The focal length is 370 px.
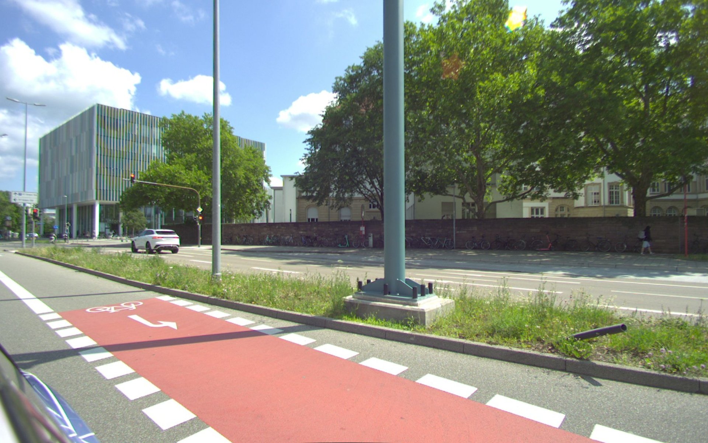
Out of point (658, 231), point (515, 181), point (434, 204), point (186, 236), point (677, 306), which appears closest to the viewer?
point (677, 306)

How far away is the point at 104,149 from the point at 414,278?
87.6 m

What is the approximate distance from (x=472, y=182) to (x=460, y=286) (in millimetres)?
25609

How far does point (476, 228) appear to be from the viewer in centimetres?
2674

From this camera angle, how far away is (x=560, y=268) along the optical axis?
54.6 ft

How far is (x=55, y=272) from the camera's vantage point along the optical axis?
42.8 ft

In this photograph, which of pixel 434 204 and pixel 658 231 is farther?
pixel 434 204

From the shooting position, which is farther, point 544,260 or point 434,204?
point 434,204

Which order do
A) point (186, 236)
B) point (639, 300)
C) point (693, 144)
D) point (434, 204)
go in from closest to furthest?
point (639, 300), point (693, 144), point (434, 204), point (186, 236)

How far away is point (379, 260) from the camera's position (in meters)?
22.8

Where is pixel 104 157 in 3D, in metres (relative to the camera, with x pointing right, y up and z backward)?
(-52.34, 13.06, -78.84)

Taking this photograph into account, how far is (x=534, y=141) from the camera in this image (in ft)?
70.8

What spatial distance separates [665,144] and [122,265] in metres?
24.8

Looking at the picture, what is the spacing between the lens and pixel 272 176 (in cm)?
4813

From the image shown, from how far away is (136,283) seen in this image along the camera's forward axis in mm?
9225

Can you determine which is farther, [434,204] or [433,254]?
[434,204]

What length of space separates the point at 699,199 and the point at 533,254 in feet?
164

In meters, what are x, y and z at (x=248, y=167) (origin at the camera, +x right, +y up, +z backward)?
(-12.15, 6.23, -44.77)

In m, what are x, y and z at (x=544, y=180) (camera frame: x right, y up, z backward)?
(13.66, 2.70, -25.63)

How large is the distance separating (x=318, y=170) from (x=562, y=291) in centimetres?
2194

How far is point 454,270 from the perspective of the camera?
16119 millimetres

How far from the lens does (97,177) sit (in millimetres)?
77828

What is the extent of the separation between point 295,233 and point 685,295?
29553 mm
